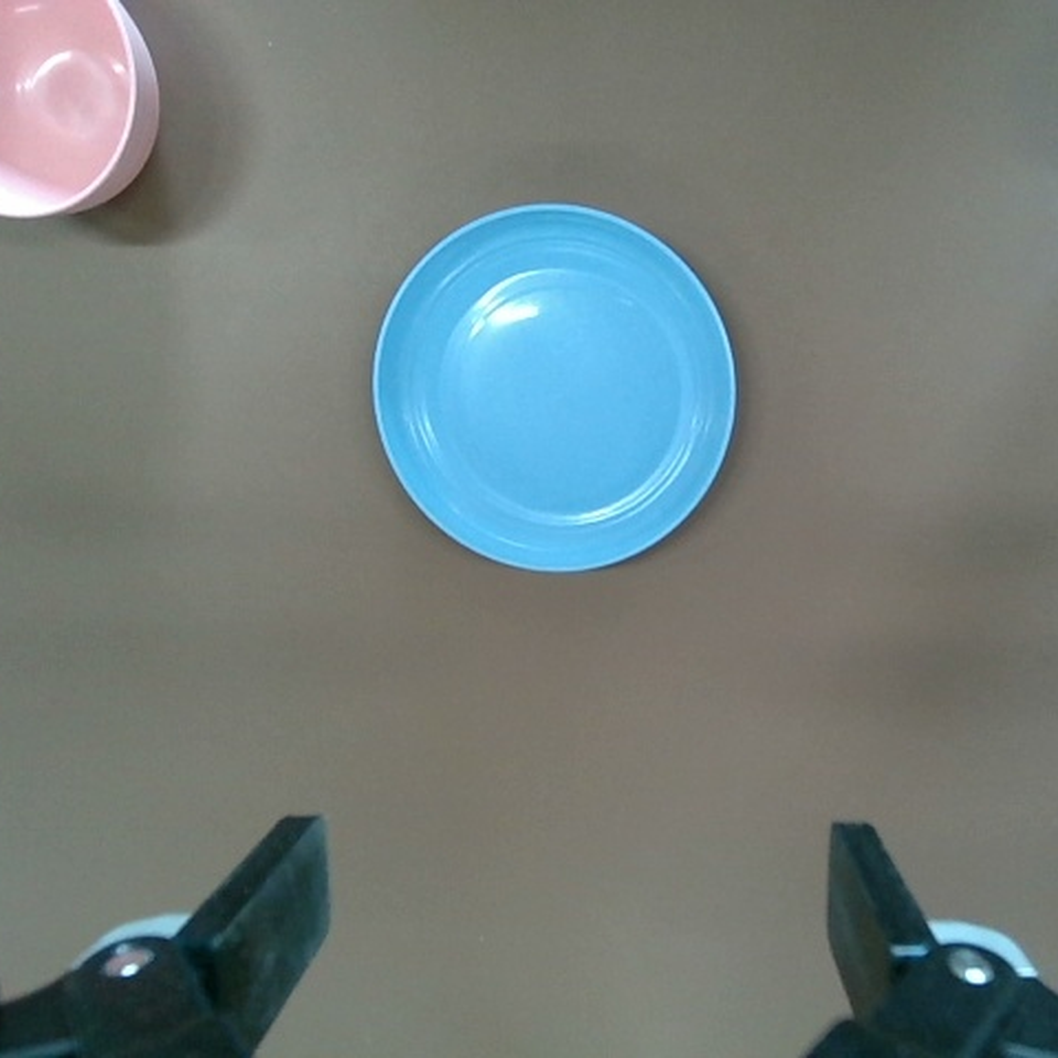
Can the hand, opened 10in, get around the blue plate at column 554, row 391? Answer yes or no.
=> Yes
